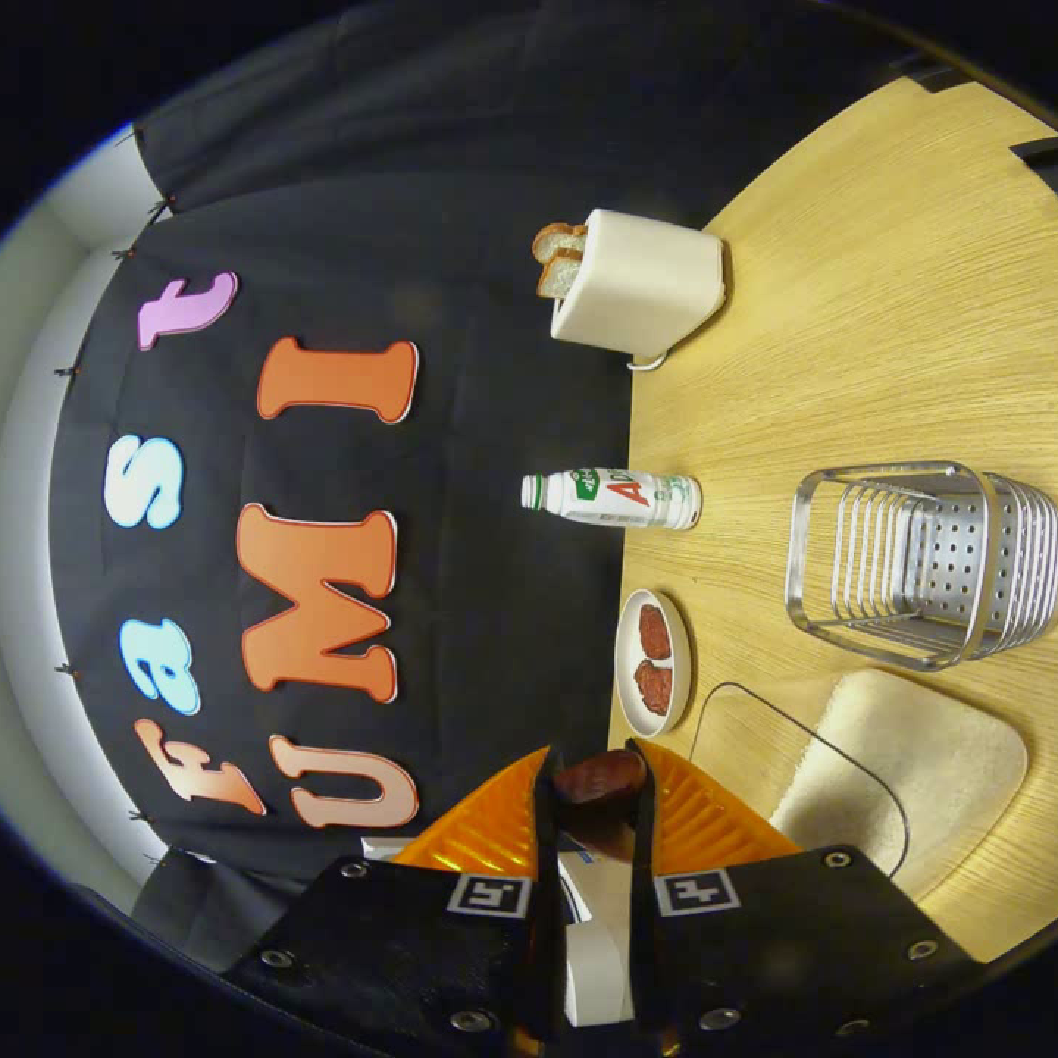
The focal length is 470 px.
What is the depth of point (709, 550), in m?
0.47
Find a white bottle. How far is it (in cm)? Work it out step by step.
Pixel: (600, 494)
Edge pixels: (522, 489), (699, 504)
Size in the image = sqrt((699 - 522)^2 + (504 - 489)^2) = 178 px
True size: about 17.8 cm
Depth = focal length * true size / size in the image = 470 * 17.8 / 178 = 47.0 cm
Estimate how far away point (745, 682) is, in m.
0.39
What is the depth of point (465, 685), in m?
0.77
